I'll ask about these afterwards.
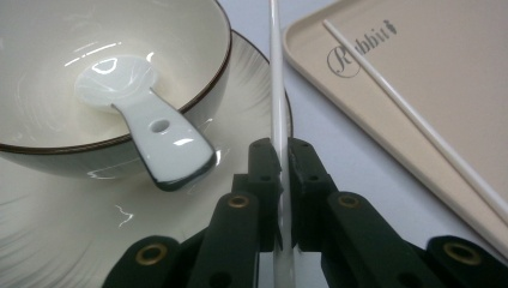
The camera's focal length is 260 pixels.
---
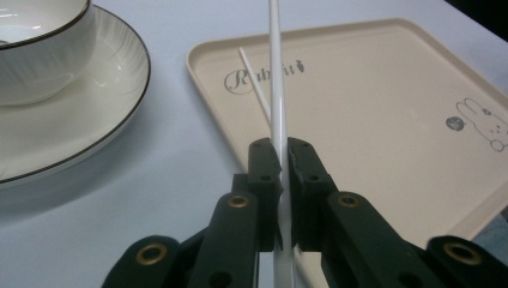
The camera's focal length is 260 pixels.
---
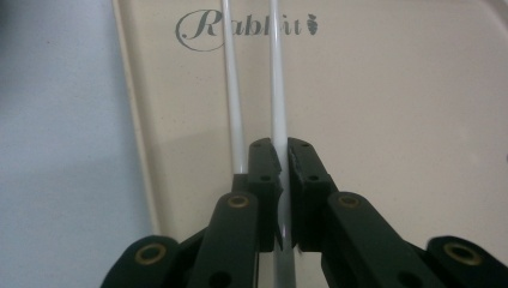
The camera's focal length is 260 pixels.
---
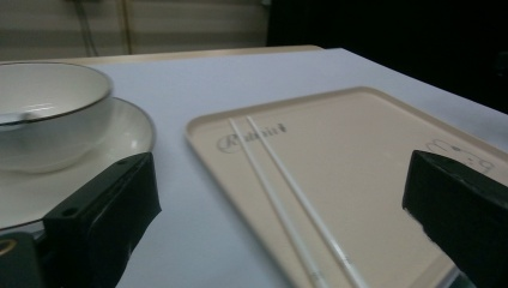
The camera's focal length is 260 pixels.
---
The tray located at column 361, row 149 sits 32.4 centimetres from the camera.
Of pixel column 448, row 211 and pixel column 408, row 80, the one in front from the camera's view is pixel column 448, row 211.
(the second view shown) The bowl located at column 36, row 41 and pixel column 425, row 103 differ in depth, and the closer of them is the bowl located at column 36, row 41.
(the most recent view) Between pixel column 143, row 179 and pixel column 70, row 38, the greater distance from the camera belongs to pixel column 70, row 38.
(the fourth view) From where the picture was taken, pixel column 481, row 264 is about 6.3 centimetres away.
